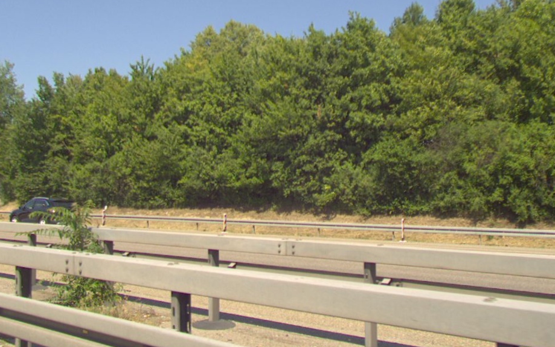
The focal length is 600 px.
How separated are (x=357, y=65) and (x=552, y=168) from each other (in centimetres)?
1231

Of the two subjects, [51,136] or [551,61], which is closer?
[551,61]

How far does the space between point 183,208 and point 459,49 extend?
20909 millimetres

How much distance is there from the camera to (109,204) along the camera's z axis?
151ft

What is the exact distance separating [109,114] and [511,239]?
1202 inches

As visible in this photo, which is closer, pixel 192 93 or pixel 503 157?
pixel 503 157

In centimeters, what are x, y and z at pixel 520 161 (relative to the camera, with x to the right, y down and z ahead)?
(1192, -59, 3058)

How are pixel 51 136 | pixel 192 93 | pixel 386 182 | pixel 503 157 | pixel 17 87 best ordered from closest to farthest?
pixel 503 157
pixel 386 182
pixel 192 93
pixel 51 136
pixel 17 87

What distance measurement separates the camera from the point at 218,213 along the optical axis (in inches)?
1583

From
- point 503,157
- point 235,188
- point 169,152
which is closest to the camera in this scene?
point 503,157

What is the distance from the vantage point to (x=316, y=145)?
118 ft

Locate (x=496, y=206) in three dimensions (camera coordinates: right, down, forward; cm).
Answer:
(1131, 167, 3214)

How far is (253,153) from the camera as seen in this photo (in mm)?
39115

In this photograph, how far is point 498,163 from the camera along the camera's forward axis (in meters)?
31.1

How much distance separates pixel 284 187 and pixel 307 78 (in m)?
7.02

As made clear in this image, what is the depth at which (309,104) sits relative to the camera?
123 feet

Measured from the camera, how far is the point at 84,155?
164 ft

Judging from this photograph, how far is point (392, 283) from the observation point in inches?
450

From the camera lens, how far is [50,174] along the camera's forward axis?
49498 millimetres

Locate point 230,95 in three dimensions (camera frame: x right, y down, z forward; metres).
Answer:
(-3.35, -5.32, 42.09)

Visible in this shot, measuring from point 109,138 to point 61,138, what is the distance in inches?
233

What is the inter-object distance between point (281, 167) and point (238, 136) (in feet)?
11.5

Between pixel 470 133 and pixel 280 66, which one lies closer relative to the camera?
pixel 470 133
